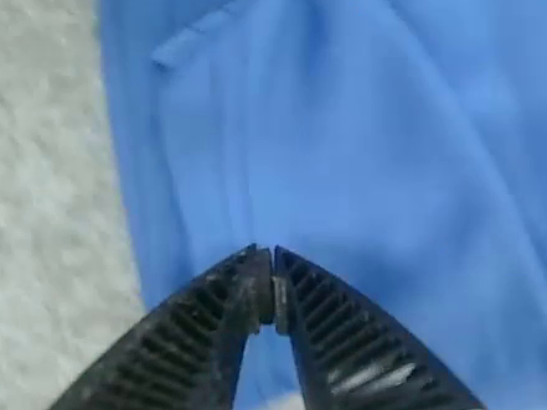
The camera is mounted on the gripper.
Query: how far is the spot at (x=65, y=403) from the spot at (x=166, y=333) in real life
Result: 2.1 cm
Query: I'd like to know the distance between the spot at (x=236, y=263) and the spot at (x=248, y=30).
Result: 5.2 cm
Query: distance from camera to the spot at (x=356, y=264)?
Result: 14.6 cm
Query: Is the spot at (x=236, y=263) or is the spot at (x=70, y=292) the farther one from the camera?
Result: The spot at (x=70, y=292)
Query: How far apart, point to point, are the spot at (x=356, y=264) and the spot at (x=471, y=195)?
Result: 3.4 cm
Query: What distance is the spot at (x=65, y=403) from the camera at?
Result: 8.7 cm
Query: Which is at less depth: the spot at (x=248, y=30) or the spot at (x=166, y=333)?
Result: The spot at (x=166, y=333)
